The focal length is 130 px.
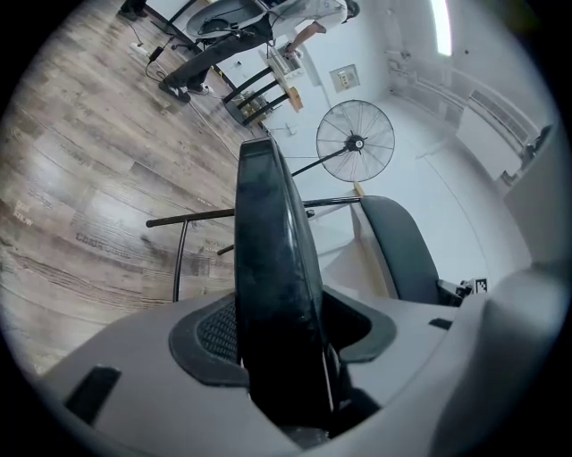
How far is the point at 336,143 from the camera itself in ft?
3.705

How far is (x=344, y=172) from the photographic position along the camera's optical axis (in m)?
1.270

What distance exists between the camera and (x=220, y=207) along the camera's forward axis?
782 millimetres

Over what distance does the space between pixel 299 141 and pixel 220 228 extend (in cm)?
278.4

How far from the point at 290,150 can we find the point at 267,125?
74.2 cm

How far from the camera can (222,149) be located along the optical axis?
1005 mm

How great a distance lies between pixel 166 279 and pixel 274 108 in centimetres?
302.9

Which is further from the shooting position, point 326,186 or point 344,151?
point 326,186

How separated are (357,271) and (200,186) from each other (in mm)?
1620

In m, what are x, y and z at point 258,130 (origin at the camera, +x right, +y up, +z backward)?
(-0.483, 1.788, -2.204)

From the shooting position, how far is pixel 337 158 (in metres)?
1.215

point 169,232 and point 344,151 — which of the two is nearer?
point 169,232

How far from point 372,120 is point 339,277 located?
1.654 meters

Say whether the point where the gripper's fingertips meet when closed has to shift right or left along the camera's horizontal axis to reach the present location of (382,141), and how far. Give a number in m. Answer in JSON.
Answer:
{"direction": "right", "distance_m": 0.946}

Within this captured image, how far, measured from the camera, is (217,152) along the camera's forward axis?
0.926 m

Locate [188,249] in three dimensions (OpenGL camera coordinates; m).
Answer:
(-0.423, -0.105, -0.514)

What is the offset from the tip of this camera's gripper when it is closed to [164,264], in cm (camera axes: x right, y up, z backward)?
(-46.1, -9.5, -29.2)

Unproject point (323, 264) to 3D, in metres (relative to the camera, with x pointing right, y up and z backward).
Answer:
(0.470, -0.476, -1.573)

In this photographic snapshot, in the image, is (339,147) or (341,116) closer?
(341,116)

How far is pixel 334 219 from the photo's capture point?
1.702 meters

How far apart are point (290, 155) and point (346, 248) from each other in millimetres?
2213

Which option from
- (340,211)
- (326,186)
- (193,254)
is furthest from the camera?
(326,186)

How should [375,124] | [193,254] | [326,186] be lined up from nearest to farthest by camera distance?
[193,254]
[375,124]
[326,186]

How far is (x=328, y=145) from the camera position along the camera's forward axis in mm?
1156

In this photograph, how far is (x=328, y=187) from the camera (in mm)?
1929

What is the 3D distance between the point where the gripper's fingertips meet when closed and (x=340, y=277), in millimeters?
1549

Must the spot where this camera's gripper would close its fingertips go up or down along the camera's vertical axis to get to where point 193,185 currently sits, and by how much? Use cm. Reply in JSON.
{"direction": "up", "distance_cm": 27.7}
